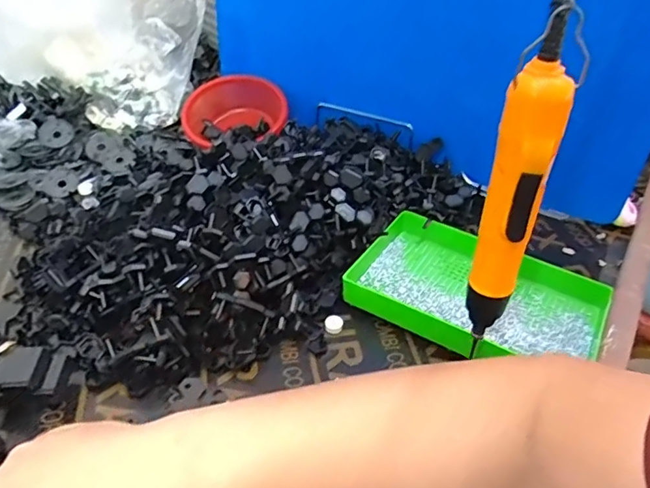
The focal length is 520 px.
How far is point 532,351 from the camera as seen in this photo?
47.9 cm

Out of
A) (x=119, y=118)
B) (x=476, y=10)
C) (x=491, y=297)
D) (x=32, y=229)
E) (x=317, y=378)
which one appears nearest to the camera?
(x=491, y=297)

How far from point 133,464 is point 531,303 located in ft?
1.35

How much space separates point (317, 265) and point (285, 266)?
34 millimetres

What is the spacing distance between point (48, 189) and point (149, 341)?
331 mm

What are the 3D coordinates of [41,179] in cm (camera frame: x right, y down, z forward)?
(-36.0, -8.2, 69.0)

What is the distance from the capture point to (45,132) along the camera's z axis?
0.75 meters

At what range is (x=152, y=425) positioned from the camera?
0.29 metres

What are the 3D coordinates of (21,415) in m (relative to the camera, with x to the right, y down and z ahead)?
(-0.262, 0.148, 0.469)

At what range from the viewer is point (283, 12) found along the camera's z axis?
68.5cm

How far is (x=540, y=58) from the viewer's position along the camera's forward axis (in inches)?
10.90

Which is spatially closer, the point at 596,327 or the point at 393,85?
the point at 596,327

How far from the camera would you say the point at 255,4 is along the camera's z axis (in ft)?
2.31

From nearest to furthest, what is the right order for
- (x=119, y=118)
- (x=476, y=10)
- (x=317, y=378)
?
1. (x=476, y=10)
2. (x=317, y=378)
3. (x=119, y=118)

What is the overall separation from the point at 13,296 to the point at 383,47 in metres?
0.48

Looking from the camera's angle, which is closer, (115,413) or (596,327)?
(115,413)

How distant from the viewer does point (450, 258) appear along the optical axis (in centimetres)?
59.5

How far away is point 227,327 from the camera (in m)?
0.49

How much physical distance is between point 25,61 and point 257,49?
1.234 ft

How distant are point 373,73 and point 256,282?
12.64 inches

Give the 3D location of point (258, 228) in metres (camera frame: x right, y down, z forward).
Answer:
(-0.066, -0.016, 0.530)

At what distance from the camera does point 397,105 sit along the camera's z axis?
2.251 ft
